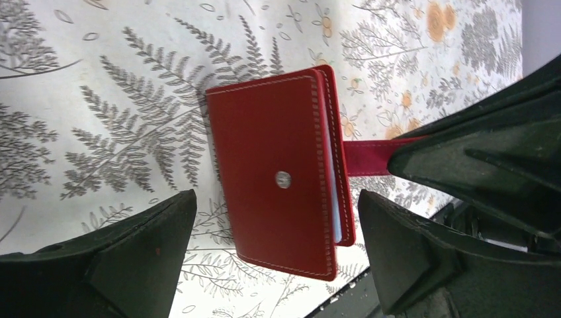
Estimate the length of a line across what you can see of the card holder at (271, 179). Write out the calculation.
True size ≈ 9.0 cm
Edge pixels: (300, 70), (337, 246)
Apparent size = √((337 - 300)² + (246 - 70)²) = 180 px
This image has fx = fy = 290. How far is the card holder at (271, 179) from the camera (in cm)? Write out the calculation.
Distance from the camera = focal length × true size / apparent size = 290 × 9.0 / 180 = 14.5 cm
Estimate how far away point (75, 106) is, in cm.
13.5
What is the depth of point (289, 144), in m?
0.142
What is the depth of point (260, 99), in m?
0.144
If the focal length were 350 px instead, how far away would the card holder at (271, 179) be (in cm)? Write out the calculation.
Distance from the camera = focal length × true size / apparent size = 350 × 9.0 / 180 = 17.5 cm
